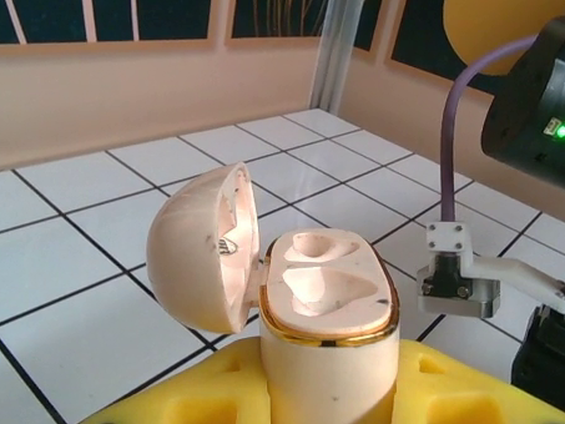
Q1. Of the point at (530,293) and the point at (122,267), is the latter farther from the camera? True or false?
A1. True

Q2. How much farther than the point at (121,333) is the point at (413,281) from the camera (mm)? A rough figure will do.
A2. About 109 millimetres

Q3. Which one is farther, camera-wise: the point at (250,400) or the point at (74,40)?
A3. The point at (74,40)

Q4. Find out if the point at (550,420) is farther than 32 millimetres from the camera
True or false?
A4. True

